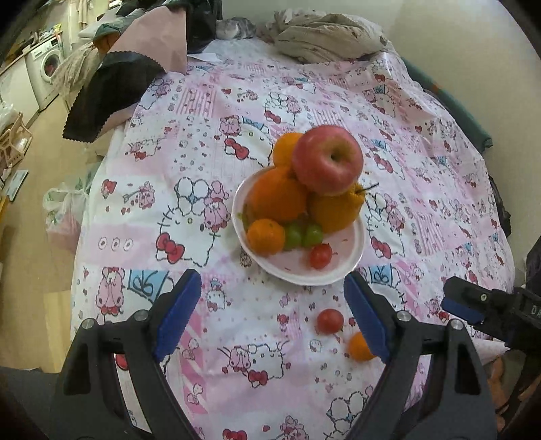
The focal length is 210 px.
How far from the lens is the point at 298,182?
24.2 cm

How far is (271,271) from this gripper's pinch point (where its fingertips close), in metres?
0.10

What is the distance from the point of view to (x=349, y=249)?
28.5cm

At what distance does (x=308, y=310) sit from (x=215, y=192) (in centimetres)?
20.6

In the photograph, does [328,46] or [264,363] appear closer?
[264,363]

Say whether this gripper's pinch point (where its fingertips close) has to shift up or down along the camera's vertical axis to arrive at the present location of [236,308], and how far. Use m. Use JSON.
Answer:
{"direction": "down", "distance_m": 0.069}

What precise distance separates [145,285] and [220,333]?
100mm

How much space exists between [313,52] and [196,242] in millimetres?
878

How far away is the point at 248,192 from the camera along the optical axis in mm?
286

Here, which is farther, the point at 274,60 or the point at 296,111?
the point at 274,60

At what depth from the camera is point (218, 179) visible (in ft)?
1.01

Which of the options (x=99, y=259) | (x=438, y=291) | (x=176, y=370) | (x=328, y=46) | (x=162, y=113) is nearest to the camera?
(x=176, y=370)

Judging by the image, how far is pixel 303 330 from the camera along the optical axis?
22.3 cm

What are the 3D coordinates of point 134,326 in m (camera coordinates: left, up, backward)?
(0.054, -0.043, -0.060)

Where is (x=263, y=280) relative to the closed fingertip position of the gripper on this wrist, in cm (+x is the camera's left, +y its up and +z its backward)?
(1.0, -4.1, -11.3)

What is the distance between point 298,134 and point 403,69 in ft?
3.00

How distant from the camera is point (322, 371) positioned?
0.19 m

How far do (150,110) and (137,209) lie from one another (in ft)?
0.79

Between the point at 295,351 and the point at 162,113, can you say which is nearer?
the point at 295,351

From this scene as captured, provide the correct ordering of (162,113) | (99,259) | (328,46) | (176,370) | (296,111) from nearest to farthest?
(176,370), (99,259), (162,113), (296,111), (328,46)

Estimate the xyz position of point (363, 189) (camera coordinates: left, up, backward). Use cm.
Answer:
(-11.3, 3.4, -24.0)

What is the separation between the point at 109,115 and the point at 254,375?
52.1cm

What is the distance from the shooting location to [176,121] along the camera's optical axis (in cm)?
34.5

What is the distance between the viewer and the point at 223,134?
1.183 ft

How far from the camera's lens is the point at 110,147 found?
0.950ft

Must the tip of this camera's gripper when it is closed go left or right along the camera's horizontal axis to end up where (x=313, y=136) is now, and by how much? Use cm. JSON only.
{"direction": "right", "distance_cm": 4.2}

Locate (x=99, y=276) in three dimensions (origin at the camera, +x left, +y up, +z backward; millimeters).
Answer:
(215, -74, -185)
